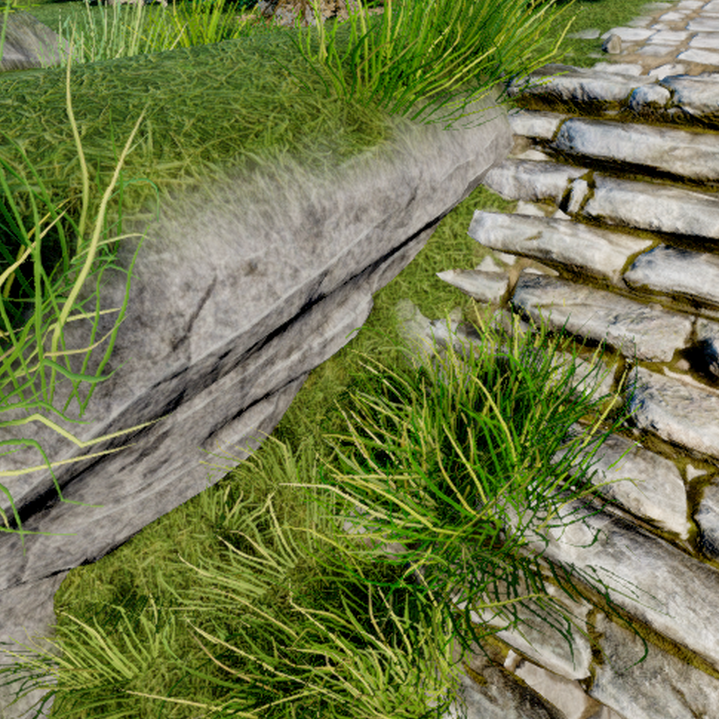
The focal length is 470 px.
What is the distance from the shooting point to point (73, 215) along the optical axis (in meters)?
1.31

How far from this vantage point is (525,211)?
280 cm

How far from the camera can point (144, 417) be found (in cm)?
154

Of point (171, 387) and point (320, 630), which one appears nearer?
point (171, 387)

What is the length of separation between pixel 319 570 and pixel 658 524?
1555 millimetres

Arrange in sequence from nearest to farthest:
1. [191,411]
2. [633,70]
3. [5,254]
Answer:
[5,254], [191,411], [633,70]

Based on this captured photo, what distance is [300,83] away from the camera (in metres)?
2.00

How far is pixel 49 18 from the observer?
3504 millimetres

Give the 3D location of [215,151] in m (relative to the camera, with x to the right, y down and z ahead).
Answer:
(-0.47, -0.68, 1.52)

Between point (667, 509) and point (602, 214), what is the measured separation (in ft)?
5.11

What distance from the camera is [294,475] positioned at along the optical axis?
2.36 metres

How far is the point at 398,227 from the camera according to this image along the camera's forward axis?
6.94 feet

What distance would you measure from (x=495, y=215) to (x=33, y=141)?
226 centimetres

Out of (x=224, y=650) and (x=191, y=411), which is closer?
(x=191, y=411)

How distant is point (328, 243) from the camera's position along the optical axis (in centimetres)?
171

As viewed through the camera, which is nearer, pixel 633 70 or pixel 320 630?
pixel 320 630

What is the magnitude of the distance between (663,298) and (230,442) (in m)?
2.28

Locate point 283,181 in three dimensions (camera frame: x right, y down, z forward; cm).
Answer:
(-26, -61, 159)

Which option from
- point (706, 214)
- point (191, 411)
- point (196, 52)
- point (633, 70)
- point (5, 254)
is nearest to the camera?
point (5, 254)

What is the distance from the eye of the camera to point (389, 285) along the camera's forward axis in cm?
272

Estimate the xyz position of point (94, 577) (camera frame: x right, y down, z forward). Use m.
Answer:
(-1.26, 1.02, 2.35)

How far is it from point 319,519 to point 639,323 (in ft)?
5.99

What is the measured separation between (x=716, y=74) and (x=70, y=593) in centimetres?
463
